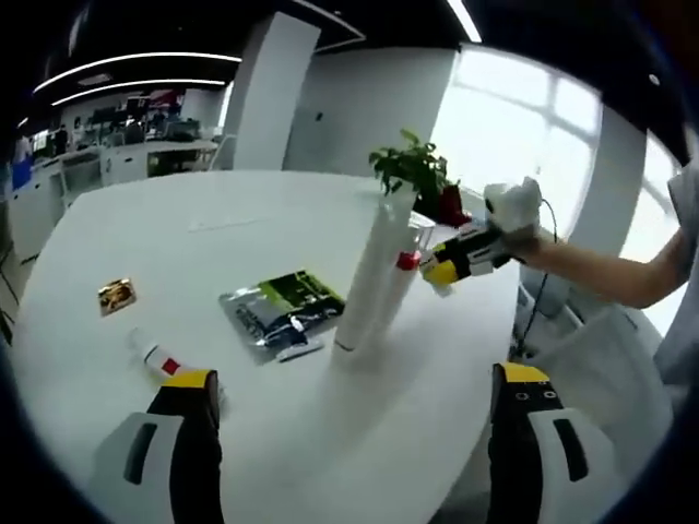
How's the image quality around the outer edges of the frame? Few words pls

Dark vignetting, fisheye distortion

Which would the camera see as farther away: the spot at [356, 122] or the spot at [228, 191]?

It's the spot at [356, 122].

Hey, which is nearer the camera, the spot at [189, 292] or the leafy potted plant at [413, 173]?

I'd say the spot at [189, 292].

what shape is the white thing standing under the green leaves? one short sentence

It's a tall, narrow, upright column.

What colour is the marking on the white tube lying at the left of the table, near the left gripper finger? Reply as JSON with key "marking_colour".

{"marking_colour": "red"}

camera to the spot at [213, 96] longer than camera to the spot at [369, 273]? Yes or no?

Yes

